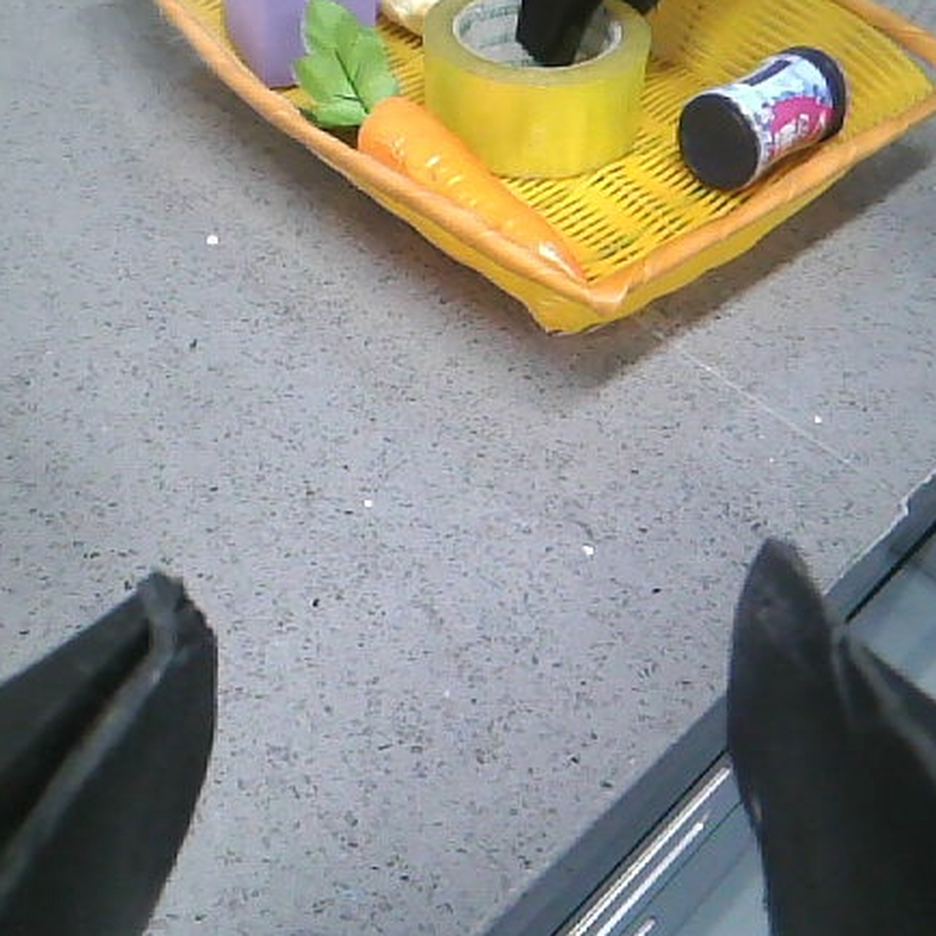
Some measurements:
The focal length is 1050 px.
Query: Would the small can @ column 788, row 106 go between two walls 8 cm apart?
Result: yep
